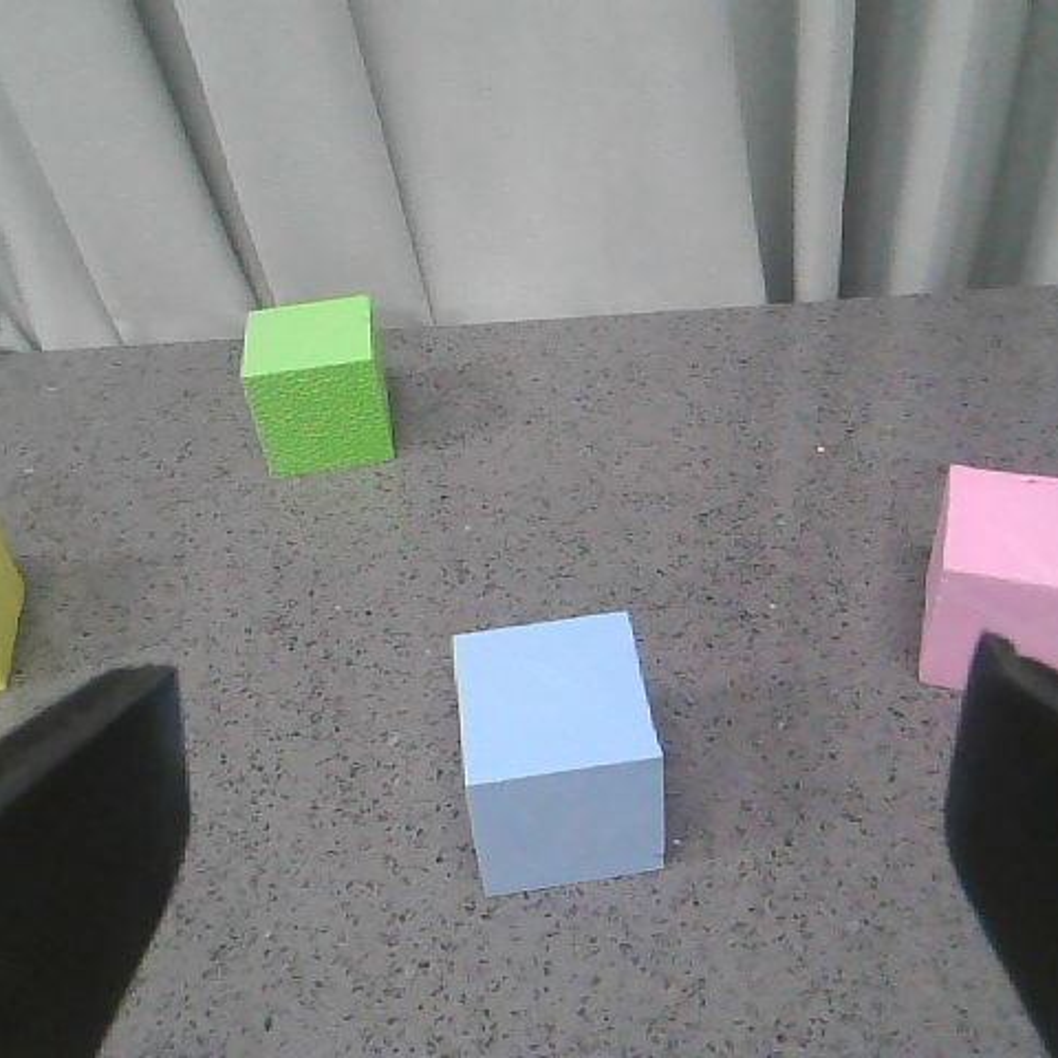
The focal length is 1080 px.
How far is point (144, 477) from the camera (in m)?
0.539
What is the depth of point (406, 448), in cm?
54.2
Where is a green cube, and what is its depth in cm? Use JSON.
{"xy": [314, 380], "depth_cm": 49.9}
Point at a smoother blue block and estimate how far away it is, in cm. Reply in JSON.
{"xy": [565, 765], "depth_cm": 31.5}
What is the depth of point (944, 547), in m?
0.378
